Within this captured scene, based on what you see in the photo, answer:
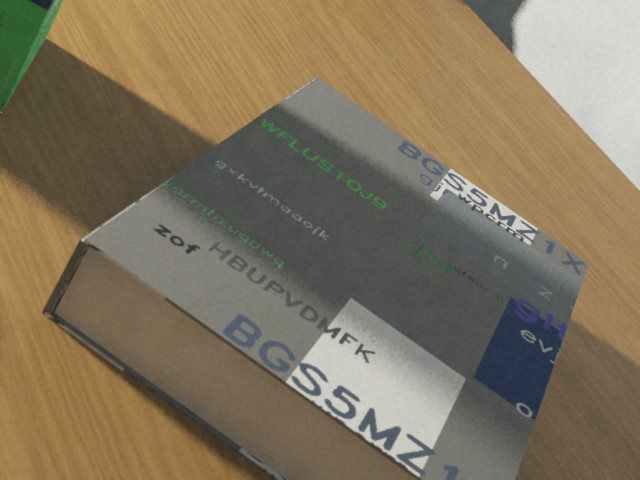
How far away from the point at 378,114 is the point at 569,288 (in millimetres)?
150

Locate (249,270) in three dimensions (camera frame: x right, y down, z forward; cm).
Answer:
(-2.0, 0.9, 34.0)

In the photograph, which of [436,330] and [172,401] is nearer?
[172,401]

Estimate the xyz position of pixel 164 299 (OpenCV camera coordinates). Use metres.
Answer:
(-0.040, 0.015, 0.311)

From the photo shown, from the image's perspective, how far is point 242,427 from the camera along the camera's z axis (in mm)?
319

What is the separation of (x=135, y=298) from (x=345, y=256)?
0.268 ft

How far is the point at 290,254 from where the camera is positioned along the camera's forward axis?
35.9cm

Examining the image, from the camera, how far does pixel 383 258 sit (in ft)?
1.268

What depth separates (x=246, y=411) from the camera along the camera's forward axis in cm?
31.7

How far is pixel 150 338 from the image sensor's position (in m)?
0.319

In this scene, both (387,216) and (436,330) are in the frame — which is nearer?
(436,330)

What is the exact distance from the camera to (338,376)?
0.322 meters

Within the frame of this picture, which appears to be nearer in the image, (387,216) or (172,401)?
(172,401)

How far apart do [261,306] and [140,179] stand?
0.095m

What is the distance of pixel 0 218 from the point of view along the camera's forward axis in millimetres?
348

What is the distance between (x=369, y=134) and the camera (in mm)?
459

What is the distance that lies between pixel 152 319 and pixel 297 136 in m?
0.128
